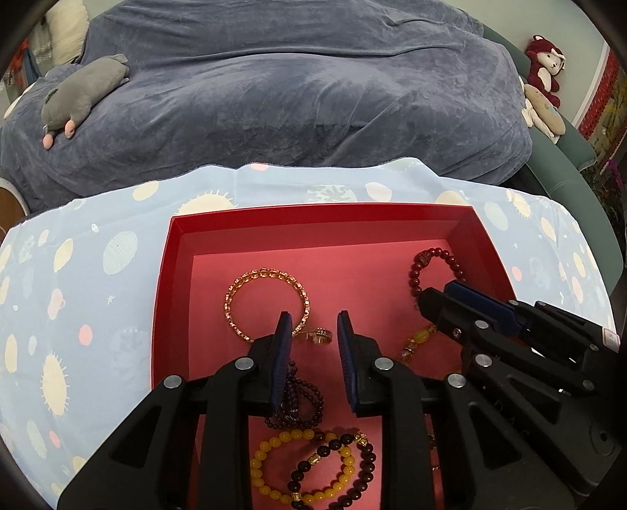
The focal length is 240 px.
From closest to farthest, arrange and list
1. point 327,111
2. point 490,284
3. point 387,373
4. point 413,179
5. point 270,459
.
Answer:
point 387,373
point 270,459
point 490,284
point 413,179
point 327,111

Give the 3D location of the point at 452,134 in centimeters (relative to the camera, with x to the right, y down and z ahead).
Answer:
(45.2, -39.2, 62.1)

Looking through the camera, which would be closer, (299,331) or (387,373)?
(387,373)

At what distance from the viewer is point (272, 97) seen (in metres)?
0.51

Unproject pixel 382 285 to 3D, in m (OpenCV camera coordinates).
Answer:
(0.054, 0.023, 0.183)

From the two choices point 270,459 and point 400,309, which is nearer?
point 270,459

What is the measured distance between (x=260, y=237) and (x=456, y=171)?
847 millimetres

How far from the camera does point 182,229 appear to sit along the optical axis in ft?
0.49

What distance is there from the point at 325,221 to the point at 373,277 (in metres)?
0.06

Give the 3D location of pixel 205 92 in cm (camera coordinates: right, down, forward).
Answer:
(-28.2, -42.1, 47.4)

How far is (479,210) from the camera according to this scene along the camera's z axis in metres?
0.25

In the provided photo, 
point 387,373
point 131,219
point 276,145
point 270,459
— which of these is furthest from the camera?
point 276,145

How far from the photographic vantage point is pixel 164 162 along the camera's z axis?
547mm

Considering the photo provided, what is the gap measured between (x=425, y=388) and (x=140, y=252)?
0.23 metres

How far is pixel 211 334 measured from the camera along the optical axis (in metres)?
0.15

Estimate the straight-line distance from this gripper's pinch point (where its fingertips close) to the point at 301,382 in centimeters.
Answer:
4.4

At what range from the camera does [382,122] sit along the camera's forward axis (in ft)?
1.91

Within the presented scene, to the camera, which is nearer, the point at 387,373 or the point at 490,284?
the point at 387,373

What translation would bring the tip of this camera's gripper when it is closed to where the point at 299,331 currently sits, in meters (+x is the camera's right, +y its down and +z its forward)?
(-0.009, 0.016, 0.025)

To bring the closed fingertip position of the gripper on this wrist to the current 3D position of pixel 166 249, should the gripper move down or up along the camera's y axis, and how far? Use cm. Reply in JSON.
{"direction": "up", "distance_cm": 3.8}

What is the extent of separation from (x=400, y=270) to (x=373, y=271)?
2.5 centimetres

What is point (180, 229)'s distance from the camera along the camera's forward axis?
14.9cm

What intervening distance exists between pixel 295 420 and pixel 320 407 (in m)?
0.02

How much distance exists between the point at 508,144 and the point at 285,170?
975mm

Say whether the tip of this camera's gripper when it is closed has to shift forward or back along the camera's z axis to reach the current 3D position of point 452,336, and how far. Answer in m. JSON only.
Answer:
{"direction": "back", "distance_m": 0.033}

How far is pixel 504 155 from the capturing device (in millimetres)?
684

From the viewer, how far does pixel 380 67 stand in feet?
2.24
